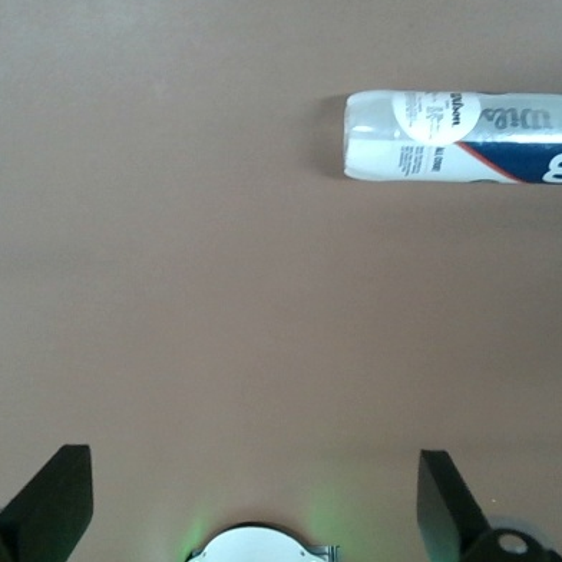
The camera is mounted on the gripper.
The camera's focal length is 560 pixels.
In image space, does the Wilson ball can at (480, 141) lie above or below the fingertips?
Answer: The Wilson ball can at (480, 141) appears above the fingertips in the photo.
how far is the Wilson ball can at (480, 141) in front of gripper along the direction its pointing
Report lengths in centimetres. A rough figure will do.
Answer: Roughly 28 centimetres.
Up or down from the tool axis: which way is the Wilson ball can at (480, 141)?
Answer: The gripper should go up.
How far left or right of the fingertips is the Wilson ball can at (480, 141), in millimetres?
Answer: 159 millimetres right or so.
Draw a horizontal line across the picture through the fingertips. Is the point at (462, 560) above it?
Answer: No.
